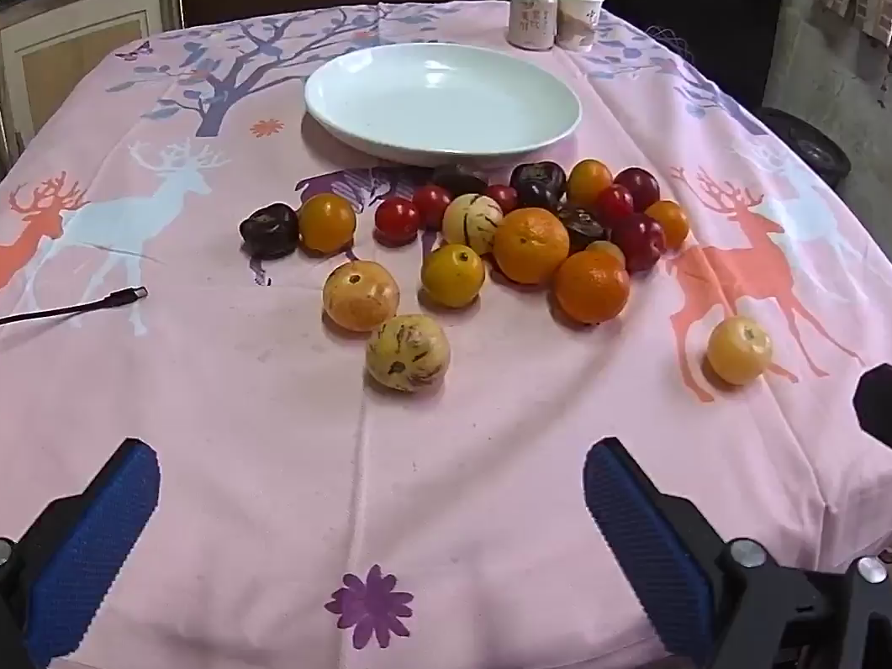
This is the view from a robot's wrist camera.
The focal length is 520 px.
(1) After turning the image a quarter turn clockwise, would the dark fruit @ (272, 230) sit above or below the speckled yellow fruit @ (408, 351)?
(A) above
(B) below
Solution: (A) above
(2) If I crop a thin strip at a time from the right side, which of the pale orange round fruit @ (529, 238) or the dark fruit @ (272, 230) stays in the picture longer?
(A) the pale orange round fruit
(B) the dark fruit
Solution: (B) the dark fruit
